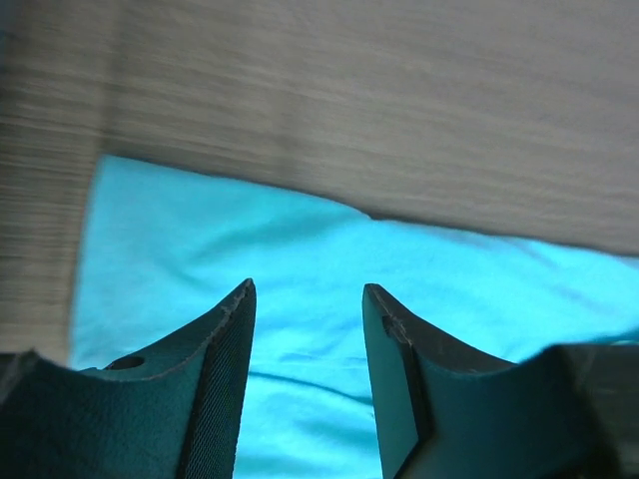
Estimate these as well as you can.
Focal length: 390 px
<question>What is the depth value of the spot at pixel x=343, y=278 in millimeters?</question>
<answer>240 mm</answer>
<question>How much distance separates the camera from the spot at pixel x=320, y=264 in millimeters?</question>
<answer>234 mm</answer>
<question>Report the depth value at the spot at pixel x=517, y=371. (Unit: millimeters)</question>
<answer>42 mm</answer>
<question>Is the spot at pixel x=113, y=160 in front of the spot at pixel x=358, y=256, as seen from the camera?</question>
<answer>Yes</answer>
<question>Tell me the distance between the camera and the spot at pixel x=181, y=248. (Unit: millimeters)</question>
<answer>212 mm</answer>
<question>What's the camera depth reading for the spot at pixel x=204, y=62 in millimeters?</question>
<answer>195 mm</answer>
